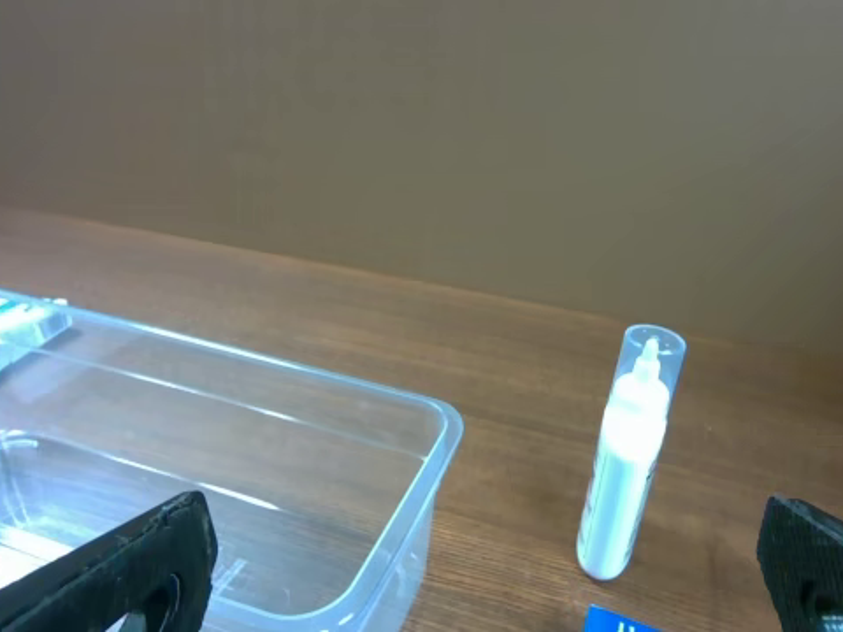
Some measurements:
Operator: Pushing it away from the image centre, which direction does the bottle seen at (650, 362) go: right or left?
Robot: right
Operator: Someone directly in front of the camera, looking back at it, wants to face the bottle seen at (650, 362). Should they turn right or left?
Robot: left
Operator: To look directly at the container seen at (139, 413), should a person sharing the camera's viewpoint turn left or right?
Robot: left
